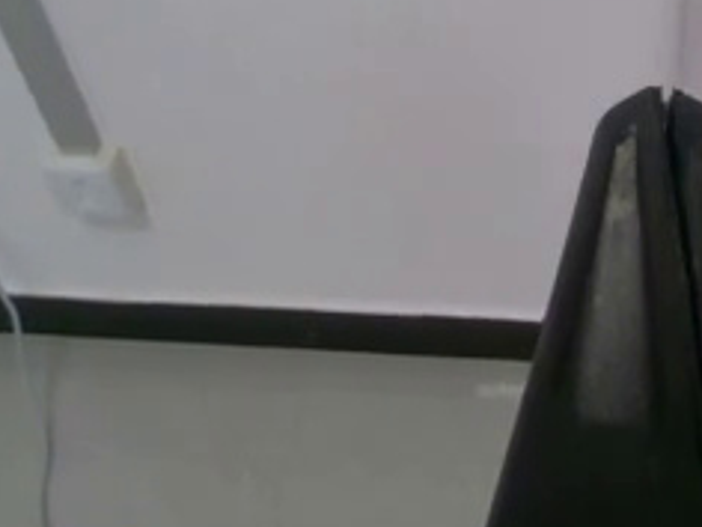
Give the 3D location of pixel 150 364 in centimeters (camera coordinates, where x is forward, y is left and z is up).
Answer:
(122.7, 22.2, -11.4)

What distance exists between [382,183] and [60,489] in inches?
19.22

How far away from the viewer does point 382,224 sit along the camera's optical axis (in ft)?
3.328

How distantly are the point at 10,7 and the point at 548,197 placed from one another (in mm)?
497

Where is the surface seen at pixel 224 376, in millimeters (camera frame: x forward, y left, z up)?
(1195, 136, -127)

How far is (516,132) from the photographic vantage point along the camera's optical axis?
2.882 ft

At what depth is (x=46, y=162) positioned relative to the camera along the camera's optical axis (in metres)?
1.010

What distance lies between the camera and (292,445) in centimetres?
112.4

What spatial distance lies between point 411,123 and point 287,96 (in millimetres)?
114

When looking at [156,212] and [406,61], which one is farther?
[156,212]

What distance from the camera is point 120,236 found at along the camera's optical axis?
111.6 cm

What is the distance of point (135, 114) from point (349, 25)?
0.246 m

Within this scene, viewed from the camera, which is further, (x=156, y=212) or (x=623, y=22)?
(x=156, y=212)

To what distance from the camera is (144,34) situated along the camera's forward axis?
0.887 metres

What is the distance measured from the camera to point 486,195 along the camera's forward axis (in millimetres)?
950

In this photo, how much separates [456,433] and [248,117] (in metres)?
0.416

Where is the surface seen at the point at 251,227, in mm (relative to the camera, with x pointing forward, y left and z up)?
(1059, 97, 39)

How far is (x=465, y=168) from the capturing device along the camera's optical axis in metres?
0.927

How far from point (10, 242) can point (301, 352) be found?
0.334 metres

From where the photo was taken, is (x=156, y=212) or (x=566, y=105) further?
(x=156, y=212)

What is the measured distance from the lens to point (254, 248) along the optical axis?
1085 millimetres
